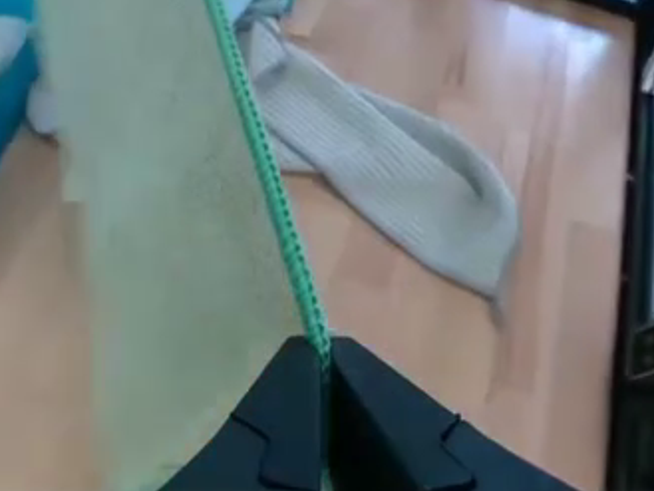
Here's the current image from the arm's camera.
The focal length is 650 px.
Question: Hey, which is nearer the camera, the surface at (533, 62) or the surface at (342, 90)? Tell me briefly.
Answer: Should be the surface at (342, 90).

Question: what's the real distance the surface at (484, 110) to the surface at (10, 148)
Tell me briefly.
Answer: 43.8cm

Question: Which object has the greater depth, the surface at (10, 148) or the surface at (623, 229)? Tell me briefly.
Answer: Probably the surface at (623, 229).

